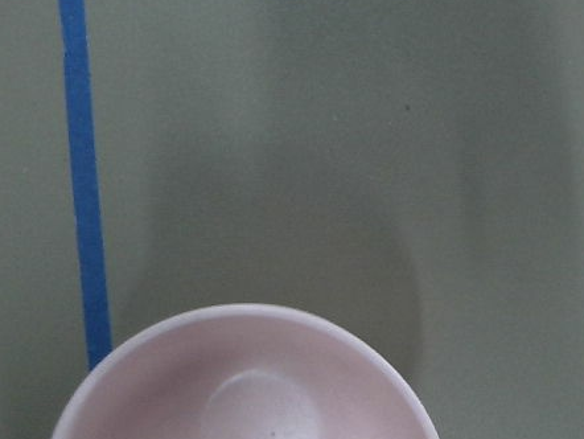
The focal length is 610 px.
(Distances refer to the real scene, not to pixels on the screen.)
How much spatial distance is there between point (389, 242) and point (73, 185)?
0.118 m

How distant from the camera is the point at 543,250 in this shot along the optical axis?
218mm

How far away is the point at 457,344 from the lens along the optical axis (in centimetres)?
22.3

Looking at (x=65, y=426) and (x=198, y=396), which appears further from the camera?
(x=198, y=396)

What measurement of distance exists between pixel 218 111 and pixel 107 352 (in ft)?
0.325

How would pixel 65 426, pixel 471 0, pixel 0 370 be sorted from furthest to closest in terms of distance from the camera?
pixel 0 370 → pixel 471 0 → pixel 65 426

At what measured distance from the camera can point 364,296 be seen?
0.733ft

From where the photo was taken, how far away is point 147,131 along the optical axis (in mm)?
223

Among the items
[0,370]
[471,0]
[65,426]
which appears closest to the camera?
[65,426]

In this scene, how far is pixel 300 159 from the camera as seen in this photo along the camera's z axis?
0.723ft

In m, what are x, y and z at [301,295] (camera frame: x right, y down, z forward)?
(0.004, 0.028, 0.225)

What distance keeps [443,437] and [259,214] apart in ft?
0.347

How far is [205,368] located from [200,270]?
0.114ft

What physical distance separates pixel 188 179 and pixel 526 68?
5.03 inches

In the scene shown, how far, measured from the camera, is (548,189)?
0.707 ft

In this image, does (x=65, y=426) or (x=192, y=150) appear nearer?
(x=65, y=426)

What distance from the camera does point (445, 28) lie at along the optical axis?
8.40 inches

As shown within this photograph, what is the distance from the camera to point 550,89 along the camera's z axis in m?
0.212

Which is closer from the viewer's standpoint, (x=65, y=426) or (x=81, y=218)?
(x=65, y=426)

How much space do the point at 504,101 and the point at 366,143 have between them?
0.167 ft

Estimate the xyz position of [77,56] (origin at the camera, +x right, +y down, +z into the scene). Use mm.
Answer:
(-78, -60, 222)

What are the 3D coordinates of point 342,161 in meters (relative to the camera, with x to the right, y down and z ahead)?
(0.018, -0.021, 0.220)

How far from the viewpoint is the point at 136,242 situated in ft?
0.743
